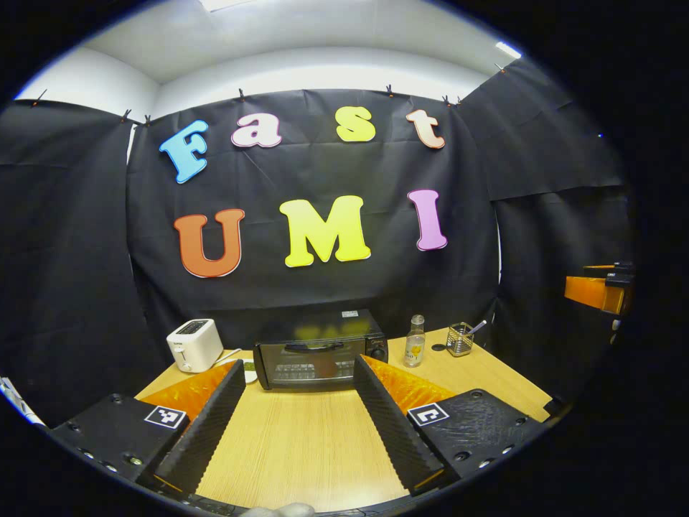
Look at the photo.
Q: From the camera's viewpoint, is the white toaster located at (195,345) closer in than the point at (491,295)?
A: yes
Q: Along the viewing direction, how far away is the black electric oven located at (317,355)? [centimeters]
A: 50.5 cm from the camera.
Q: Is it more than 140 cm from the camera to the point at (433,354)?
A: no
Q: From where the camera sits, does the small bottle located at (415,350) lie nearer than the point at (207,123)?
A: yes
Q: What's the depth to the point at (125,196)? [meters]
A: 0.603 m or so.
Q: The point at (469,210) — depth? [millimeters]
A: 975 mm or so.
